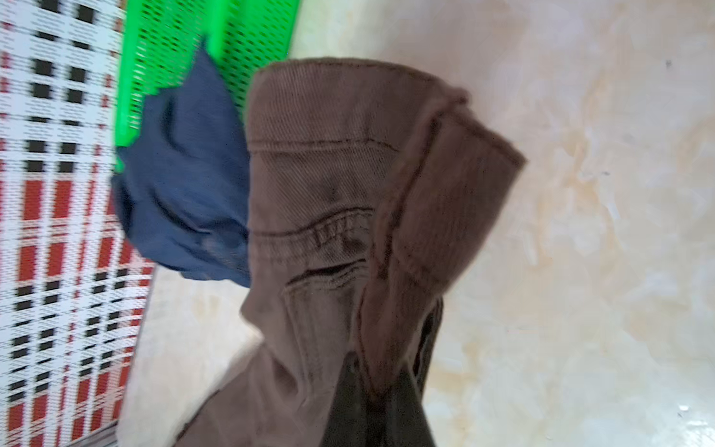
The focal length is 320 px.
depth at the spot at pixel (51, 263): 57.6 cm
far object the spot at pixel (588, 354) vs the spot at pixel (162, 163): the spot at pixel (162, 163)
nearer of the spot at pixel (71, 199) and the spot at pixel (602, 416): the spot at pixel (602, 416)
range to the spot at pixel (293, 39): 35.3 cm
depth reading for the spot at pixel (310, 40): 33.4 cm
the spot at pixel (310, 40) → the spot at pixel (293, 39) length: 3.1 cm
